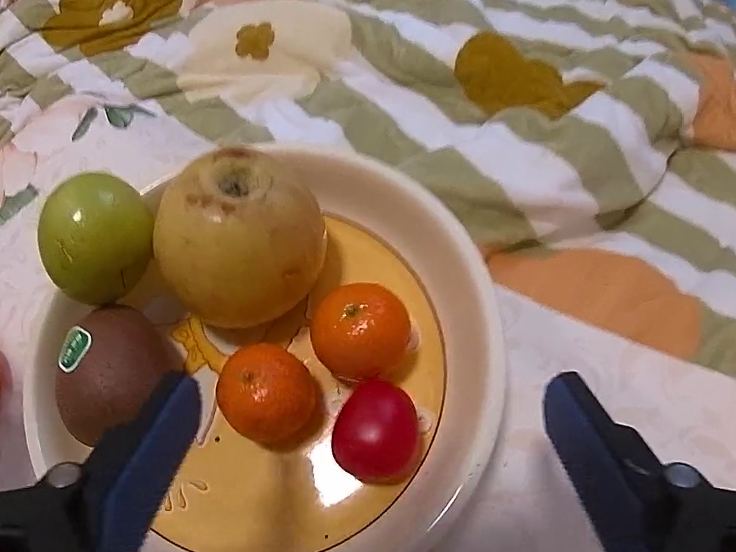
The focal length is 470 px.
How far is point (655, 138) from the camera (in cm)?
45.3
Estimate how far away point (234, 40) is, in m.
0.628
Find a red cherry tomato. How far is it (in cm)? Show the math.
Pixel: (374, 441)
Edge pixels: (333, 430), (419, 430)
Size in the image = 419 - 333 = 86 px
Physical size ≈ 2.9 cm
Depth = focal length * physical size / size in the image = 470 * 2.9 / 86 = 15.8 cm
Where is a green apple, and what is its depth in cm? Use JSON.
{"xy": [96, 226], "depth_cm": 15.8}
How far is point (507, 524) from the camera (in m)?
0.149
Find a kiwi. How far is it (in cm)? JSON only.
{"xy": [113, 359], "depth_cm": 15.0}
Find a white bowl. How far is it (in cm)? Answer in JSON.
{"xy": [361, 191], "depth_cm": 20.9}
